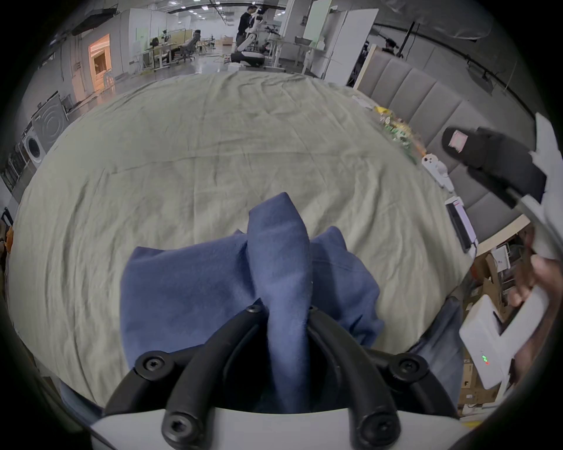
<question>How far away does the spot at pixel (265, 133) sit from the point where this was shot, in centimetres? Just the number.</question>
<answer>30.1</answer>
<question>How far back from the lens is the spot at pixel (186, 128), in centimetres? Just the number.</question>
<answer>27.2</answer>
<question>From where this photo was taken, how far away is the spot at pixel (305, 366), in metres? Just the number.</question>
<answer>0.066</answer>
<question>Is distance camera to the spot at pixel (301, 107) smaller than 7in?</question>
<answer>no</answer>
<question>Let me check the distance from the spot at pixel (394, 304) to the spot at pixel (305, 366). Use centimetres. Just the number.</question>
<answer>19.3</answer>
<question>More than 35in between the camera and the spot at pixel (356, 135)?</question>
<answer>no</answer>
